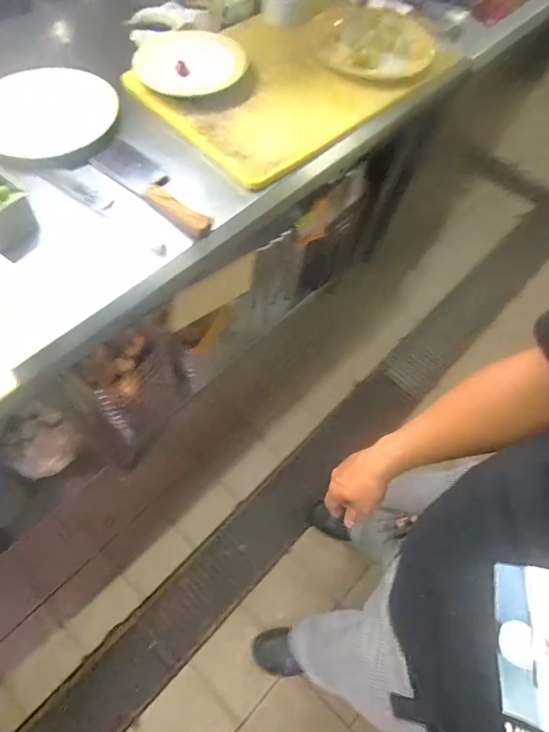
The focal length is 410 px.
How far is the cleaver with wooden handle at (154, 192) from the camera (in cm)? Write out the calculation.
Edge pixels: (103, 149), (211, 228)
Actual size ≈ 23.1 cm
Size in the image = √((211 − 103)² + (228 − 149)²) = 134 px
Depth = focal length × actual size ÷ size in the image = 410 × 23.1 ÷ 134 = 70.7 cm
